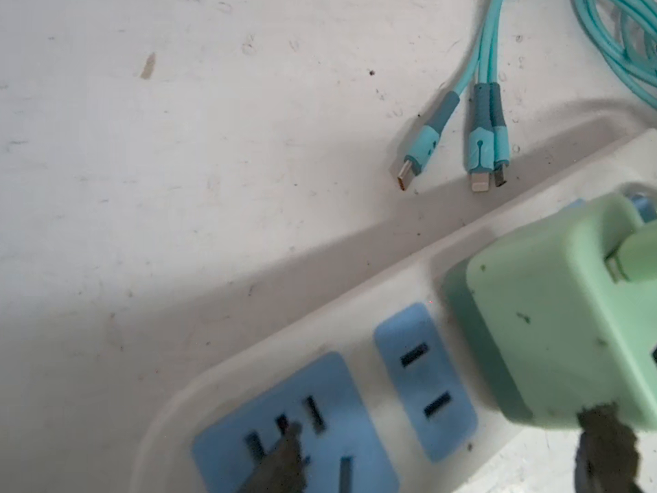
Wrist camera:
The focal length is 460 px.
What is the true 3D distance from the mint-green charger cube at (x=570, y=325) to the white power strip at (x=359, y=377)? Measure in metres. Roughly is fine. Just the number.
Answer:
0.05
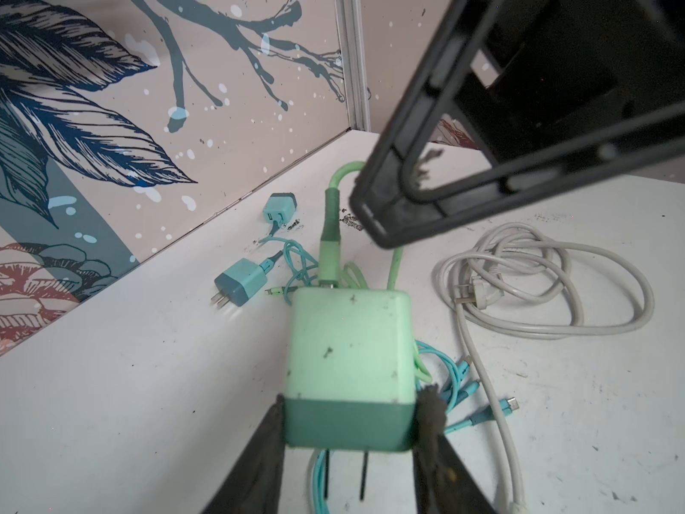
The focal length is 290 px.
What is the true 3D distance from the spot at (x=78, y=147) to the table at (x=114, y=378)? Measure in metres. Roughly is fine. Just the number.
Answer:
0.29
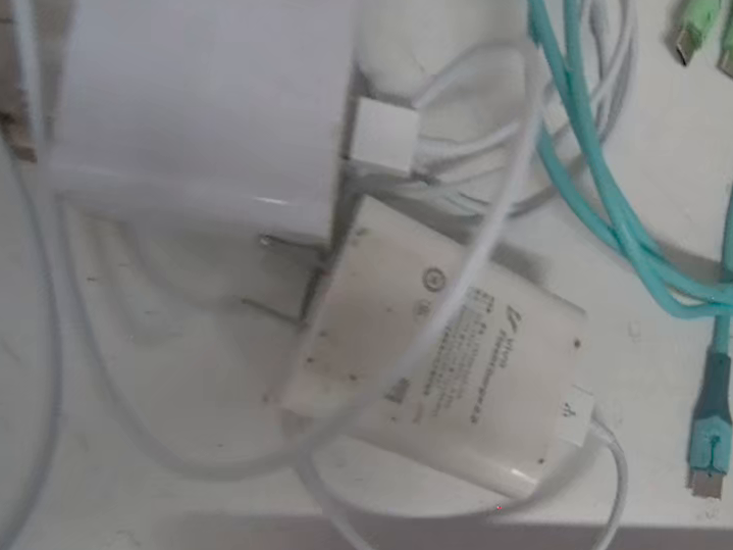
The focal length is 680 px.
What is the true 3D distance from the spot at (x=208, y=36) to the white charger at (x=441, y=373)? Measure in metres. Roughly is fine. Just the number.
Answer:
0.08
